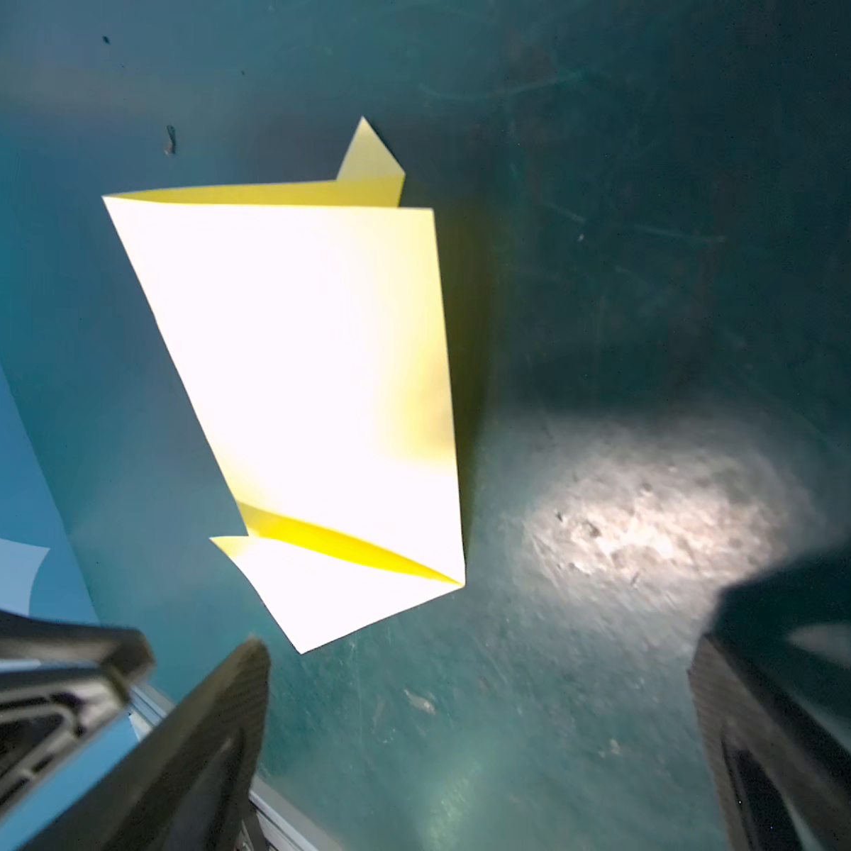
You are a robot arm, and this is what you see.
tool tip to the paper at (286,276), distance please
Reply in plain English. -> About 3.6 inches from the paper at (286,276).
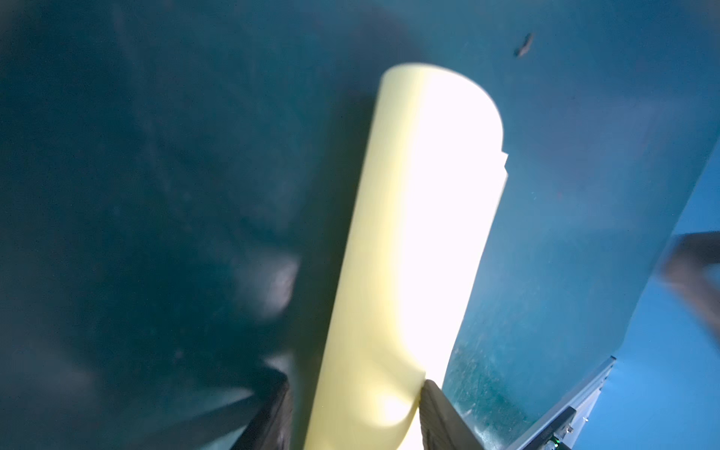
tool tip to the small dark scrap at (523,49), distance please
Reply in plain English. -> About 5.7 inches from the small dark scrap at (523,49).
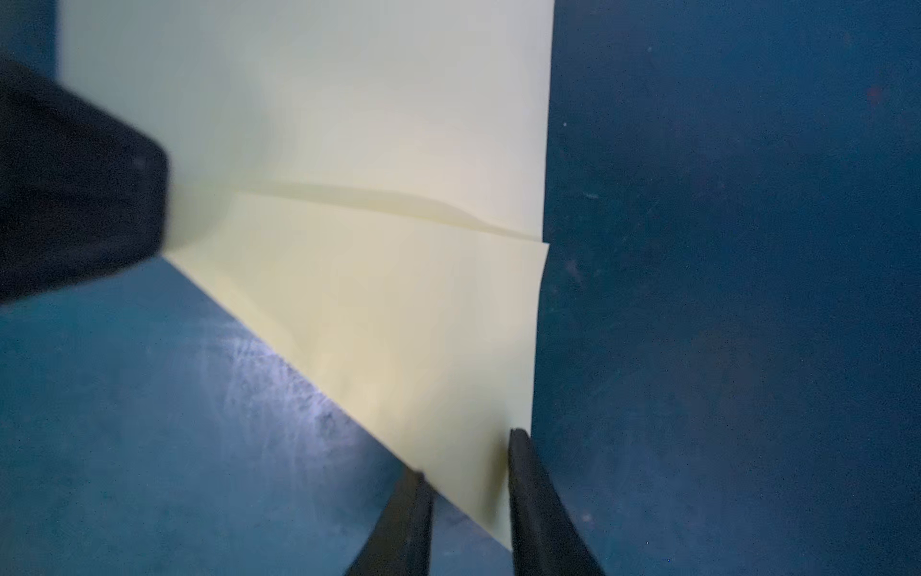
tool tip to the paper at (347,125), distance please
Reply in plain English. -> About 3.7 inches from the paper at (347,125).
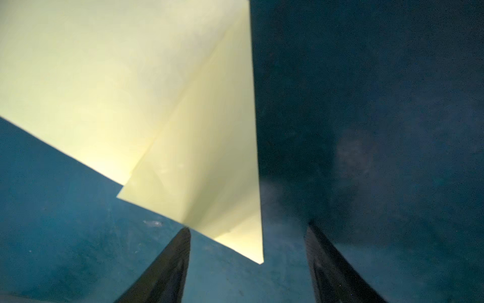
tool tip to the yellow paper at (194,180), distance please
Reply in plain English. -> About 1.6 inches from the yellow paper at (194,180).
